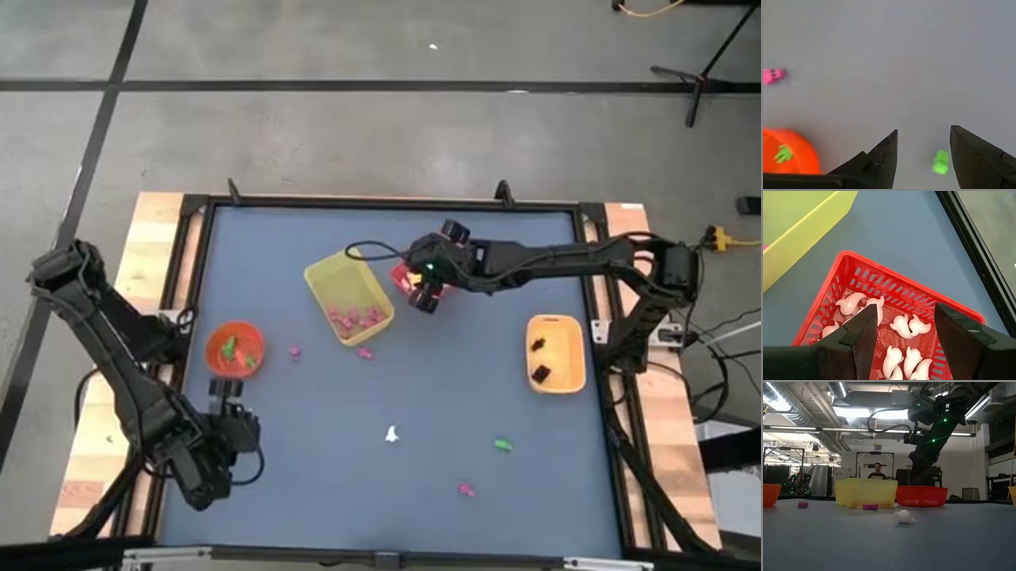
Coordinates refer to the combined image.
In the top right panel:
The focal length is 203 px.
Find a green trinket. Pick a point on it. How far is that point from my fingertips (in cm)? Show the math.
Where the fingertips would meet: at (919, 136), depth ≈ 11.0 cm
Green trinket: at (940, 162), depth ≈ 20.5 cm
Forward = object depth - fingertip depth = 20.5 - 11.0 = 9.5 cm
Right of the fingertips ≈ 3.0 cm
Down from the fingertips ≈ 4.3 cm
Total distance = √(forward² + right² + down²) = √(9.5² + 3.0² + 4.3²) = 10.9 cm
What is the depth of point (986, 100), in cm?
21.1
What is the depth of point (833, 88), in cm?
23.2
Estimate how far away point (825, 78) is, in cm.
23.2
